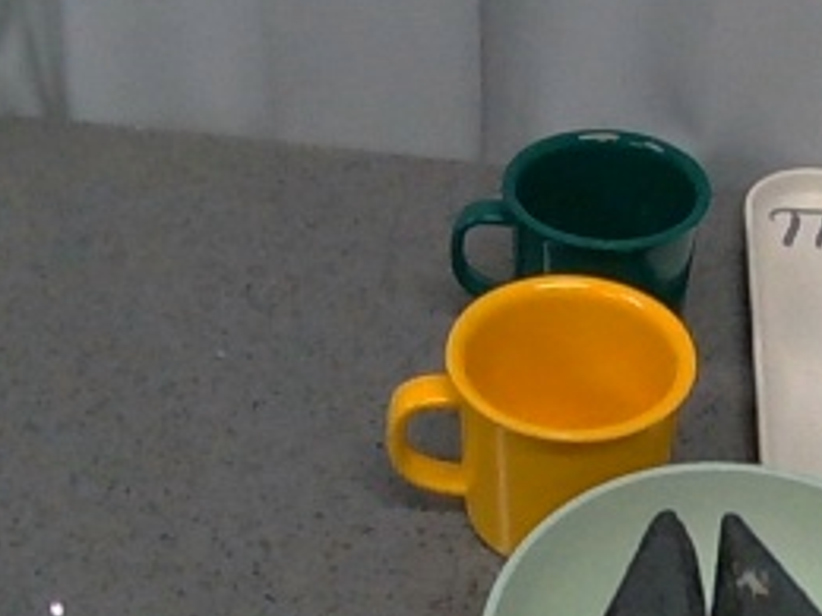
If this photo were rotated a quarter turn clockwise, which part would the green mug at <599, 200> end up in, top or bottom?
bottom
Which direction, left or right, would a camera pan that heads toward the yellow mug at <570, 374>?
right
